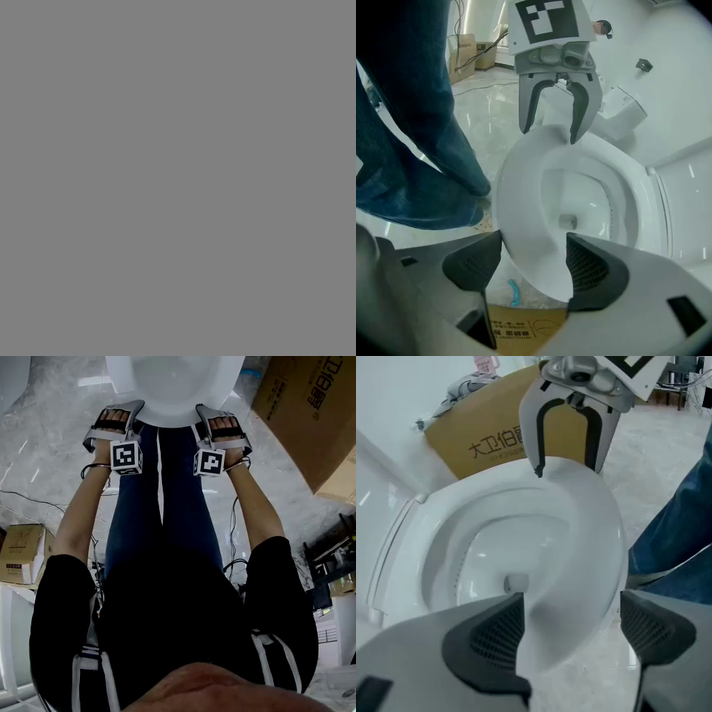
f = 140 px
### Could you estimate how far the point at (499,445) is from the camera (millimeters)?
557

### Which is the more distant of the point at (615,635) and the point at (635,637)?
point at (615,635)

### Determine whether the point at (655,449) is positioned farther from the camera than the point at (477,572).
Yes

### In this picture, how far from the camera is the point at (628,615) (millimeters)?
60

### Estimate how far from the lens the point at (584,426) is. (in millimeters)
415

